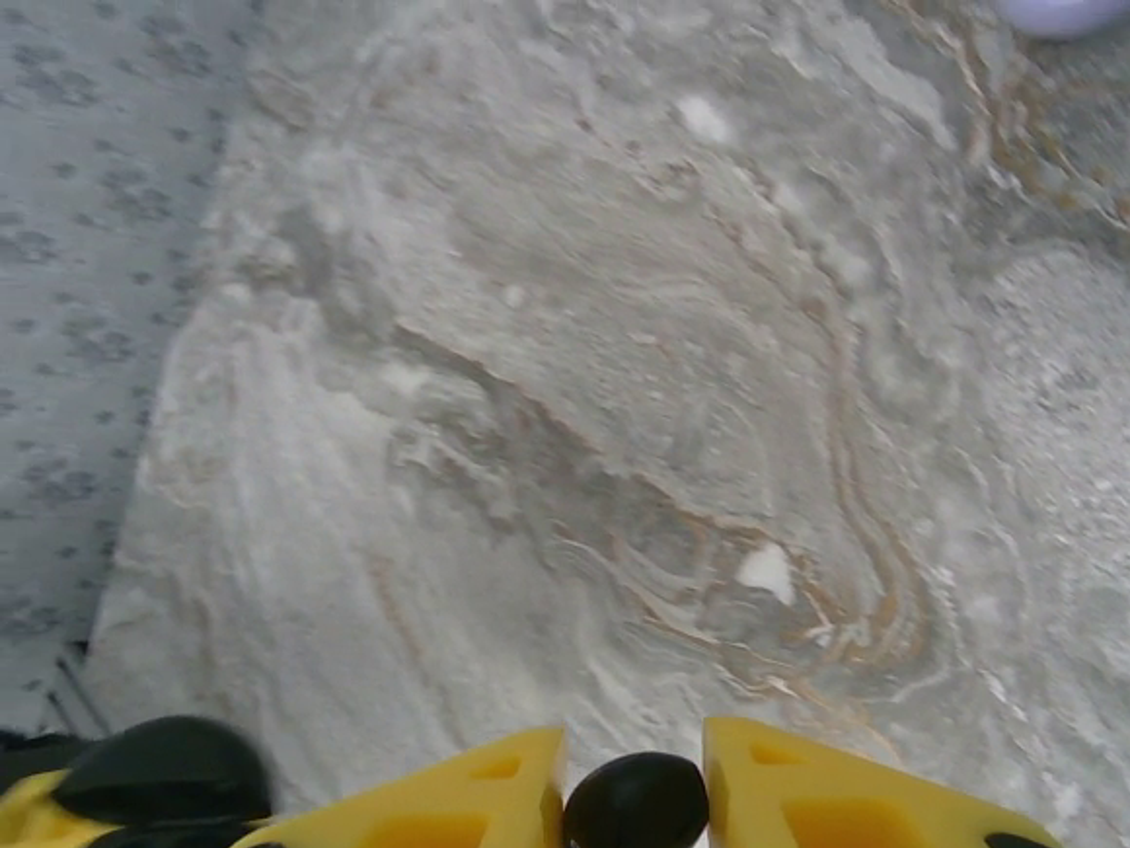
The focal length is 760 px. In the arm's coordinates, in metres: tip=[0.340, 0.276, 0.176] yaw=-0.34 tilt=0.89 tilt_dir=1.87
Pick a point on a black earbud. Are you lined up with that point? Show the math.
Black earbud: pixel (638, 813)
Where the gripper would land, going straight down: (634, 756)
Error right in the picture ≈ 0.004 m
Error up in the picture ≈ -0.005 m
Picture right, in the arm's axes = (cos(yaw), sin(yaw)) = (cos(-0.34), sin(-0.34)) = (0.943, -0.333)
Picture up, in the arm's axes = (-sin(yaw), cos(yaw)) = (0.333, 0.943)
Move = error right · picture right + error up · picture up = 0.004 · (0.943, -0.333) + (-0.005) · (0.333, 0.943) = (0.002, -0.006) m
Goal = tip + move = (0.340, 0.276) + (0.002, -0.006) = (0.342, 0.270) m
Distance to move = √(0.002² + (-0.006)²) = 0.006 m
Lined up (within 0.02 m)? 0.006 < 0.02, so yes
